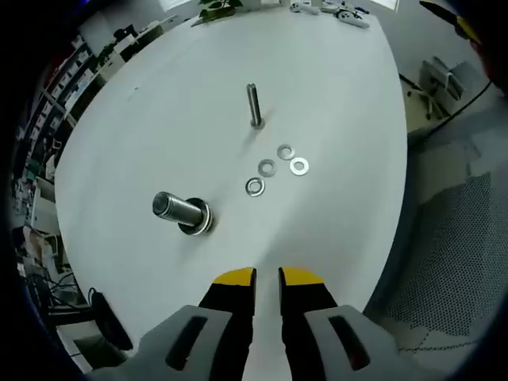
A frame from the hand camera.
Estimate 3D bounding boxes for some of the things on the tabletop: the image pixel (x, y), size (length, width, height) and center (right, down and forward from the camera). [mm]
1. large metal bolt: [193, 216], [35, 28, 69], [-57, 21, 137] mm
2. large metal bolt: [257, 121], [14, 10, 61], [-1, -88, 167] mm

